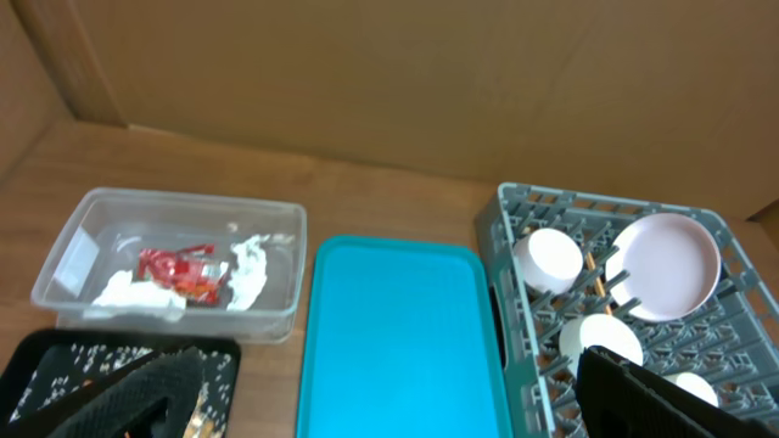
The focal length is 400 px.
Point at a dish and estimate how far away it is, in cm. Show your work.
Location: (666, 254)
Endpoints: (611, 293), (713, 241)
Apparent size = √((713 - 611)² + (293 - 241)²) = 114 px
Real size ≈ 18.1 cm
Depth = focal length · real size / apparent size = 400 · 18.1 / 114 = 63.5 cm
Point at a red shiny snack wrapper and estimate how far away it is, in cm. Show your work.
Location: (185, 269)
Endpoints: (139, 257), (224, 278)
Apparent size = √((224 - 139)² + (278 - 257)²) = 88 px
Real size ≈ 12.6 cm
Depth = focal length · real size / apparent size = 400 · 12.6 / 88 = 57.3 cm
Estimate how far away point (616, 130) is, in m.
0.761
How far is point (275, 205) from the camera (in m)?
0.608
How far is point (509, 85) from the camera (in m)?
0.694
